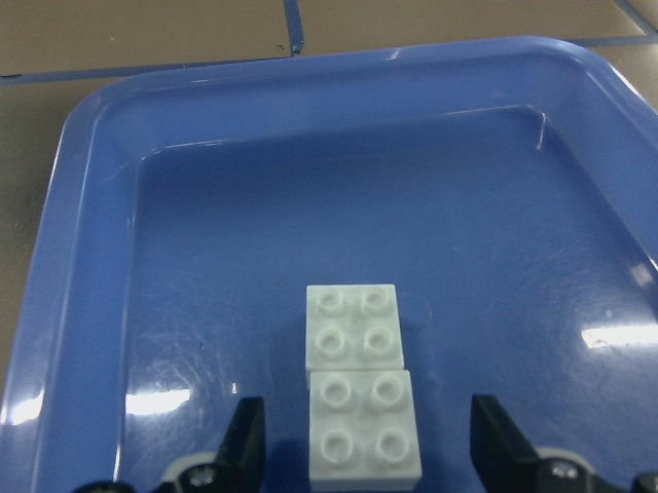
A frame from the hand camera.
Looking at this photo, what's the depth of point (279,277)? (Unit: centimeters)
Approx. 19.8 centimeters.

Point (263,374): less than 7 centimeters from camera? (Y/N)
N.

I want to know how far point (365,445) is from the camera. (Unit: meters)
Approx. 0.140 meters.

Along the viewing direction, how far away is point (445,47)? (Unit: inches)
Approx. 9.8 inches.

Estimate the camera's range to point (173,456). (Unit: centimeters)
Approx. 15.5 centimeters.

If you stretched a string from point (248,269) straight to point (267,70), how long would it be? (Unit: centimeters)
Approx. 10.3 centimeters.

